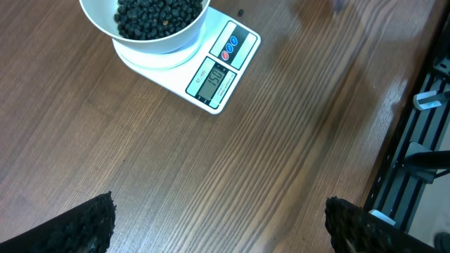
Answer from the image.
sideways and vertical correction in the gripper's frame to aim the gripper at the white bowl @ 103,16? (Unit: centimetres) 16.7 cm to the left, then 7.2 cm up
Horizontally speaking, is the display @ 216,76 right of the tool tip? no
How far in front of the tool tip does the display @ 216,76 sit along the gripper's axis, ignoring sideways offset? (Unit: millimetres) 278 mm
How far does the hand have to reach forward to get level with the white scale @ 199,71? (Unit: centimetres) 27.8 cm
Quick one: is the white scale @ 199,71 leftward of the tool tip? yes
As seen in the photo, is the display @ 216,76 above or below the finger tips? above
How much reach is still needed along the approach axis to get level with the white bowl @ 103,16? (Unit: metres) 0.272 m
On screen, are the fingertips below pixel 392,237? no
